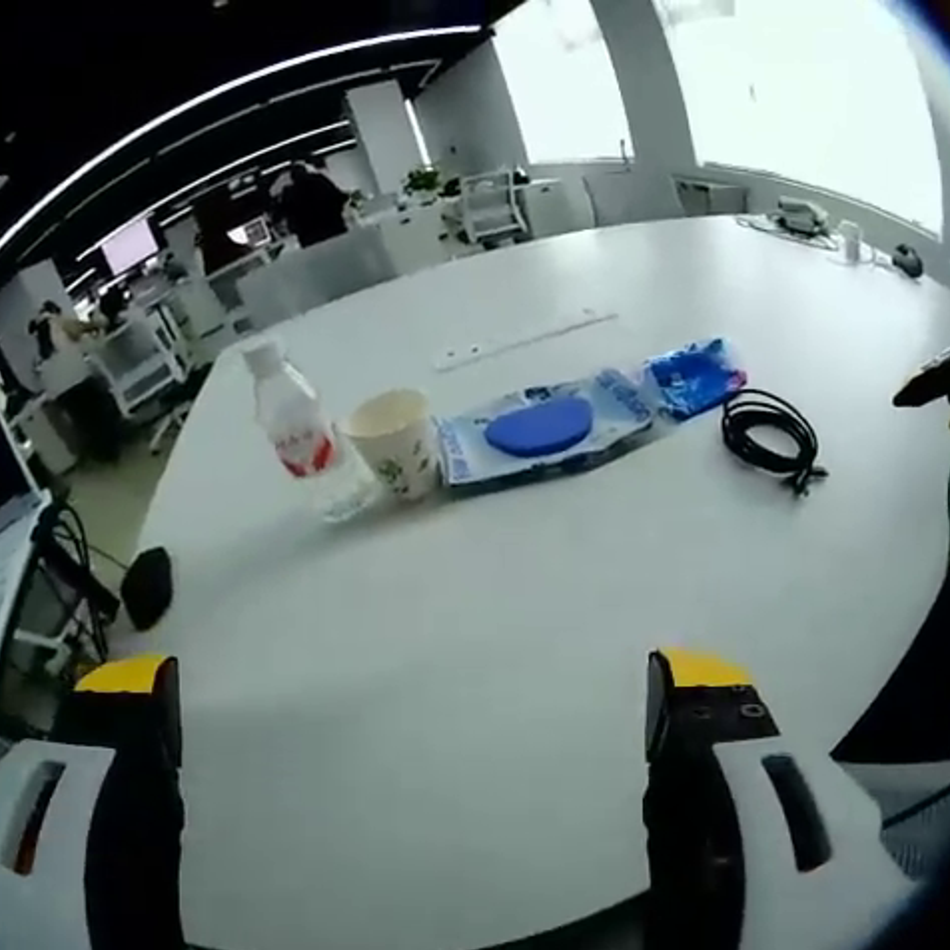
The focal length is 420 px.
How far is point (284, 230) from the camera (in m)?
2.74
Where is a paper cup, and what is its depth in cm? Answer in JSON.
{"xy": [394, 442], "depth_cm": 33.3}
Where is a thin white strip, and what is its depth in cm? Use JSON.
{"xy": [525, 336], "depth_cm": 56.7}
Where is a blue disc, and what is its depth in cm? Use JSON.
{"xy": [545, 428], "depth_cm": 38.4}
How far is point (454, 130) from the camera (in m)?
4.35
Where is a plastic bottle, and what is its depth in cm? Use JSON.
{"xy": [288, 416], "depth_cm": 31.2}
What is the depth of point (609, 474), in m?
0.33
